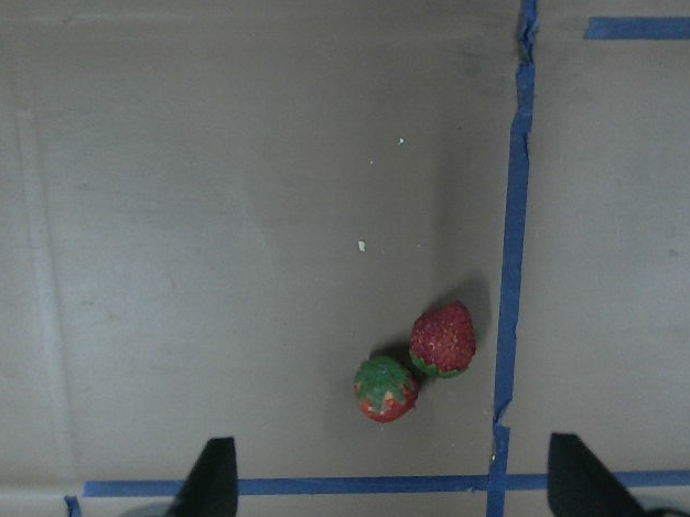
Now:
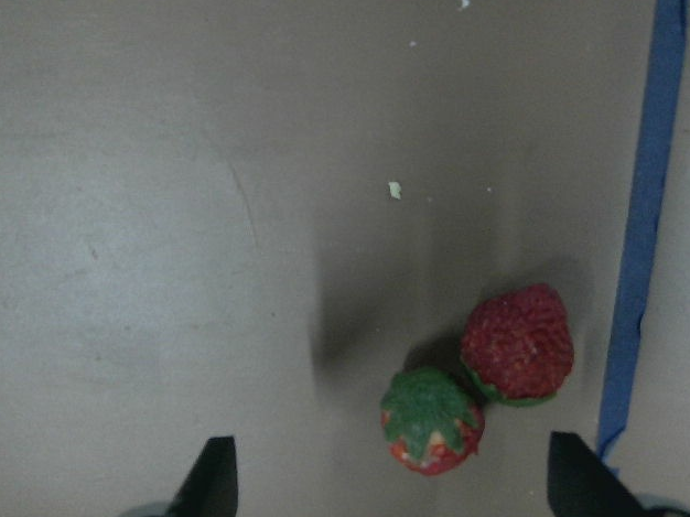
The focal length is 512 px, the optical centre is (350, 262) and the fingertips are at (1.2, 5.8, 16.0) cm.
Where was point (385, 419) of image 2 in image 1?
[356, 388]
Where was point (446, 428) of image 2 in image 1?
[394, 389]
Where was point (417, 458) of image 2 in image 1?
[377, 408]
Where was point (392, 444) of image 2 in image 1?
[362, 402]
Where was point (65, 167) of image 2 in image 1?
[160, 231]
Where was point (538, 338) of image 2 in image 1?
[458, 333]
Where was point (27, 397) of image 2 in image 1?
[118, 380]
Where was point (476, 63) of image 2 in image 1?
[409, 173]
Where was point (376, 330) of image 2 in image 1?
[351, 333]
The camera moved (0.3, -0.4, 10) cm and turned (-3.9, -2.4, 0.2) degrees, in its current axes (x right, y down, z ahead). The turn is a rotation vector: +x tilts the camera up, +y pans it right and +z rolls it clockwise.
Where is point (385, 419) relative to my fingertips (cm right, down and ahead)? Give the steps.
In image 1: (356, 388)
Lens distortion: small
Corrected for the turn = (356, 388) rotated by (3.9, 2.4, -0.2) degrees = (378, 352)
Disparity in y = 352 - 419 = -67 px
Pixels from centre = 352 - 262 = 90 px
Depth = (focal length × move down - pixels from centre × move ahead) / disparity = (512 × (-0.4) - 90 × 10) / (-67) = (-204.8 - 900) / (-67) = -1104.8 / (-67) = 16.5 cm
Right of the camera = (x - centre x) × depth / focal length = (385 - 350) × 16.5 / 512 = 1.1 cm
Down from the camera = (y - centre y) × depth / focal length = (419 - 262) × 16.5 / 512 = 5.1 cm
Offset = (right, down, depth) - fingertips = (1.1, 5.1, 16.5) - (1.2, 5.8, 16.0) = (-0.1, -0.7, 0.5) cm
Between the fingers? yes
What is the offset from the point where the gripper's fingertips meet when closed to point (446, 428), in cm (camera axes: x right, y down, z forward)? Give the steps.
In image 1: (394, 389)
Lens distortion: small
Corrected for the turn = (394, 389) rotated by (3.9, 2.4, -0.2) degrees = (415, 353)
Disparity in y = 353 - 428 = -75 px
Pixels from centre = 353 - 262 = 91 px
Depth = (focal length × move down - pixels from centre × move ahead) / disparity = (512 × (-0.4) - 91 × 10) / (-75) = (-204.8 - 910) / (-75) = -1114.8 / (-75) = 14.9 cm
Right of the camera = (x - centre x) × depth / focal length = (446 - 350) × 14.9 / 512 = 2.8 cm
Down from the camera = (y - centre y) × depth / focal length = (428 - 262) × 14.9 / 512 = 4.8 cm
Offset = (right, down, depth) - fingertips = (2.8, 4.8, 14.9) - (1.2, 5.8, 16.0) = (1.6, -1.0, -1.1) cm
Between the fingers? maybe
